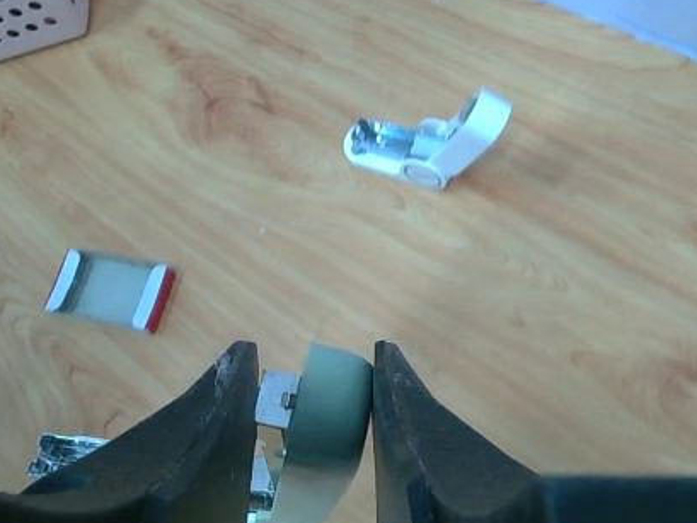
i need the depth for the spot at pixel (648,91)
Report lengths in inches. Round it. 14 inches.
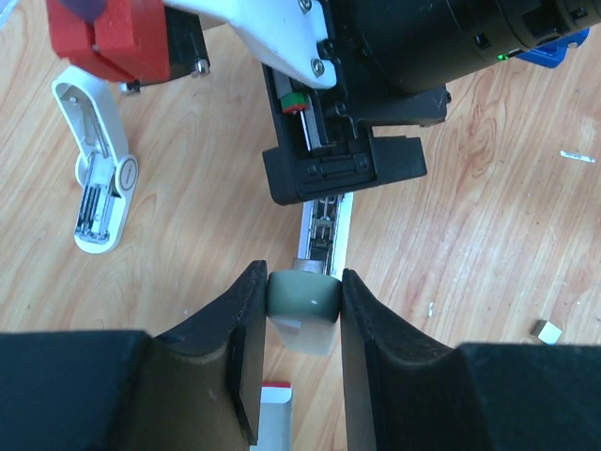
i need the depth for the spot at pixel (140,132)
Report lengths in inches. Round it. 10 inches.
